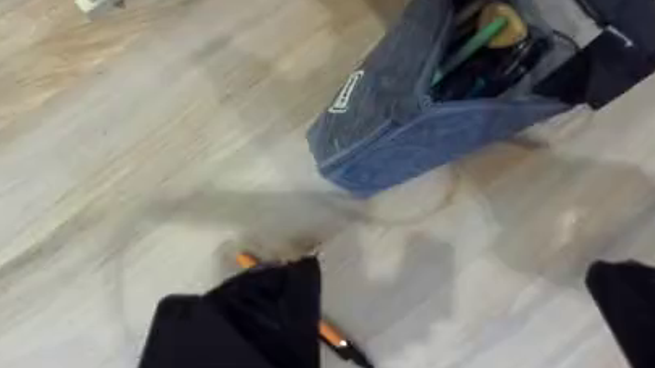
Measured end to end, the bag is approximately 206 millimeters.
The distance from the camera to the bag is 416 millimeters.
The bag is roughly 123 millimeters across.
